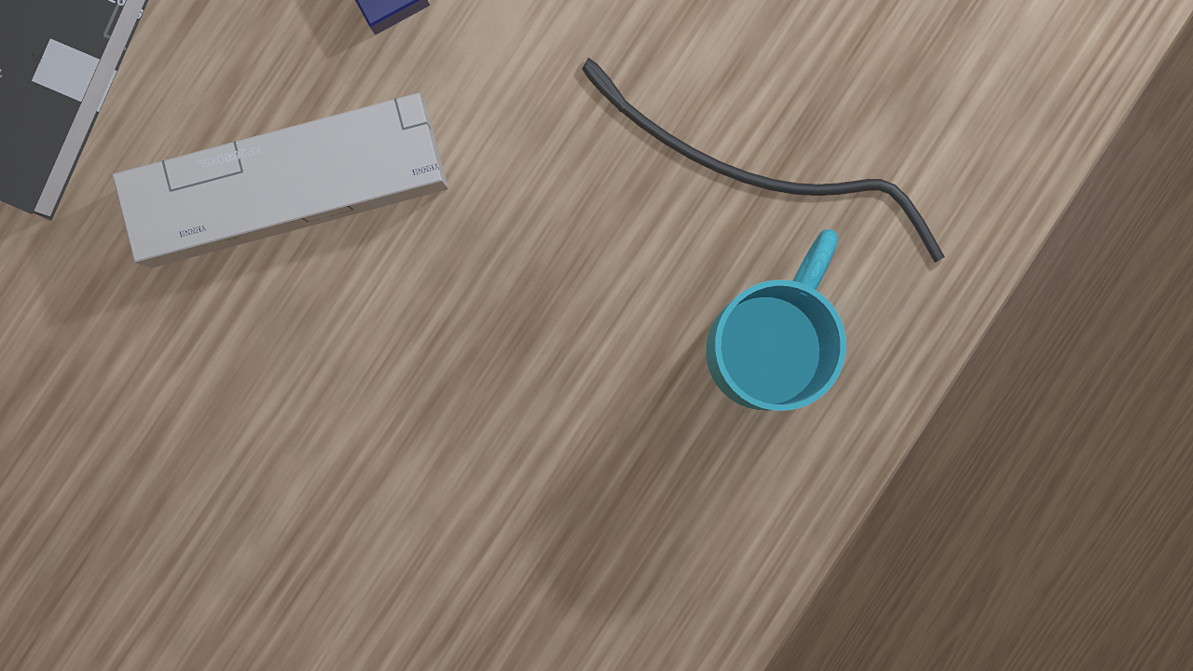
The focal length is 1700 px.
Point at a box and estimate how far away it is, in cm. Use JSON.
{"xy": [280, 181], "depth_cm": 91.8}
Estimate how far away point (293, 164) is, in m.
0.918
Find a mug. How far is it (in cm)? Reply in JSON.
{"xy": [780, 338], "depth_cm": 94.3}
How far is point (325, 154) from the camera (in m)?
0.918
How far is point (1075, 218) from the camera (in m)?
1.642
